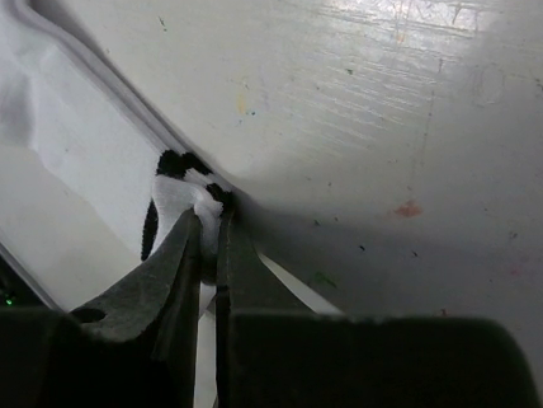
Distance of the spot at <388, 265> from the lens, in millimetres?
About 116 mm
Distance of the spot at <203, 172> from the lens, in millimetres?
About 146 mm
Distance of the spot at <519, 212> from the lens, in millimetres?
About 88 mm
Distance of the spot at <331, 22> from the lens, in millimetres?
About 93 mm
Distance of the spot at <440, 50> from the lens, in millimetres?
About 82 mm
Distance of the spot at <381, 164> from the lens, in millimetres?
About 103 mm
